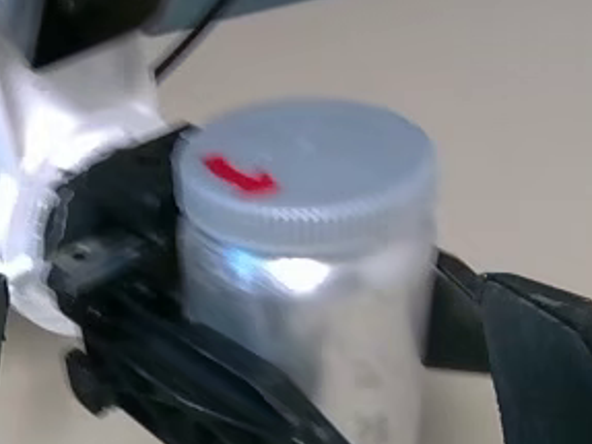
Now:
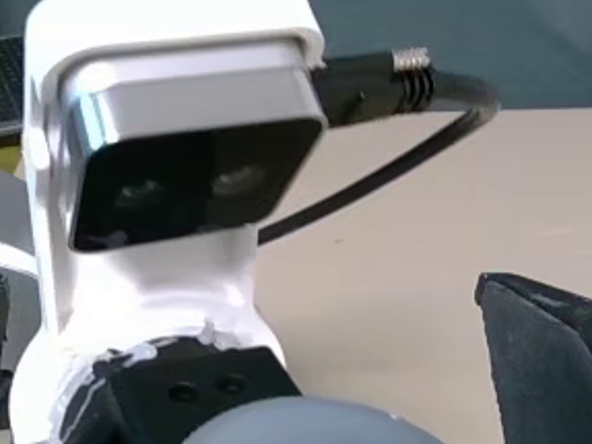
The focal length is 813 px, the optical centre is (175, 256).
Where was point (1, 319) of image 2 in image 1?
on the gripper
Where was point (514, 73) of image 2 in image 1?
out of view
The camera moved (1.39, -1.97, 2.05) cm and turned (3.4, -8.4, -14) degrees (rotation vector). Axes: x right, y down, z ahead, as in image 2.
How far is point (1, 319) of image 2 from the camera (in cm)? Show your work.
In image 1: it moves with the camera, so can't triangulate
Estimated depth ≈ 11.9 cm
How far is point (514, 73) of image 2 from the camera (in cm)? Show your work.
In image 1: out of view, so can't triangulate
Estimated depth ≈ 115.0 cm
